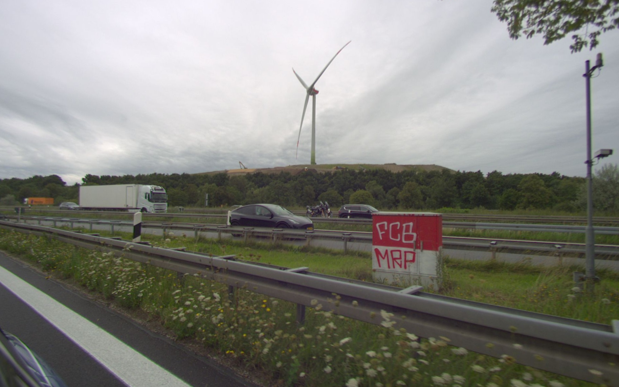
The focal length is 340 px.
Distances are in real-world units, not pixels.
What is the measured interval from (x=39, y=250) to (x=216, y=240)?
6023 millimetres

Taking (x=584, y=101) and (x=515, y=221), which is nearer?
(x=584, y=101)

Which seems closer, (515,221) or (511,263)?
(511,263)

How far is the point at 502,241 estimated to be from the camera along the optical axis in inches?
339

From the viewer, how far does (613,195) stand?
93.8 feet

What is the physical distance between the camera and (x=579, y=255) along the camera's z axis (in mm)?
7691

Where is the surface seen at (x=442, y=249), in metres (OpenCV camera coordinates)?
(2.56, 1.04, 6.58)

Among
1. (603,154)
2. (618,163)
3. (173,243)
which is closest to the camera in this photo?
(603,154)

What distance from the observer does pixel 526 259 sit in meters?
7.88

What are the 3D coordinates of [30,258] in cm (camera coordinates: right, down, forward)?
(-690, 156, 821)

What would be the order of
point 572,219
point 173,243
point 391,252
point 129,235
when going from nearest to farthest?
point 391,252, point 173,243, point 129,235, point 572,219

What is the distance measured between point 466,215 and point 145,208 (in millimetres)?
37198

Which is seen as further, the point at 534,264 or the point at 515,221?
the point at 515,221

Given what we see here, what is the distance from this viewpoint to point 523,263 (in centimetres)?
856

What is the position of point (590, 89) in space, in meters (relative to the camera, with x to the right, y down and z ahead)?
(4.64, -1.68, 5.66)

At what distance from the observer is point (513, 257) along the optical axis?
7.98 meters

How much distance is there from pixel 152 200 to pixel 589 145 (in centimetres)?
4535

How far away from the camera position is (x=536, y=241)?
26.8ft

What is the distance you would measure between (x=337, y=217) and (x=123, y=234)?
1300 centimetres

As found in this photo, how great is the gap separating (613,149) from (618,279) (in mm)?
3201

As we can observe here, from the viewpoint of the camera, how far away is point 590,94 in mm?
5656

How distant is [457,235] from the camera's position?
17788 mm

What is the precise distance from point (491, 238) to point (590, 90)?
402 centimetres
